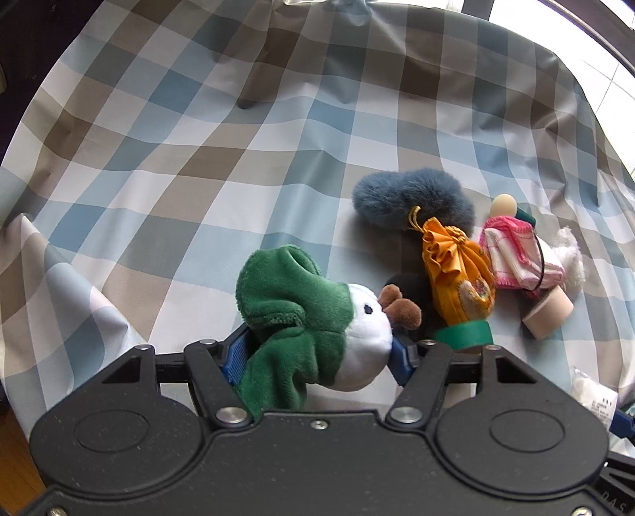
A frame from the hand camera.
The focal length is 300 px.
Identify whichever of the fluffy blue-grey pompom at 413,198 and the surface at 200,196 lies farther from the camera.
Answer:
surface at 200,196
Does the surface at 93,174 lie beyond 6 in of the camera? Answer yes or no.
Answer:
Yes
How far back from the lens is the surface at 326,334? Use inches.
Answer:
4.5
Which has more distance from the camera: the surface at 332,237 or the surface at 508,401?
Answer:
surface at 332,237
